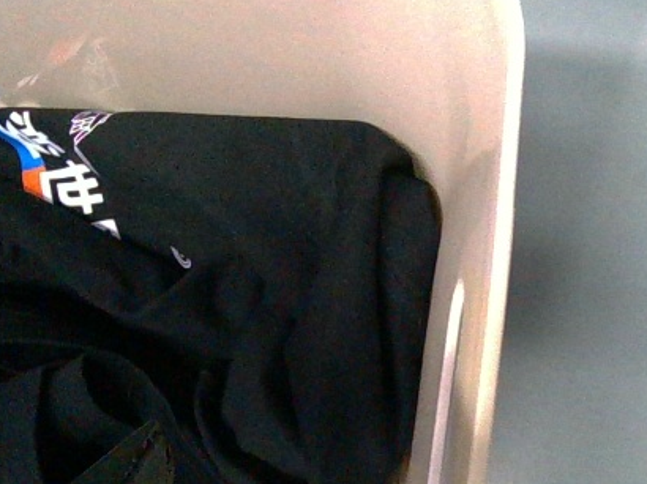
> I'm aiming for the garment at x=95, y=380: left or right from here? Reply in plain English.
To line up with the garment at x=95, y=380, the gripper must shift left.
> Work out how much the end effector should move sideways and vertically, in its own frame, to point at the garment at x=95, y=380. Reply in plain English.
The sideways and vertical offset from the gripper's axis to the garment at x=95, y=380 is 12.4 cm left and 10.0 cm down.
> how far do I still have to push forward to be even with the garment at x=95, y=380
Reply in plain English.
The forward distance from the fingertips along the gripper's axis to the garment at x=95, y=380 is 13.9 cm.
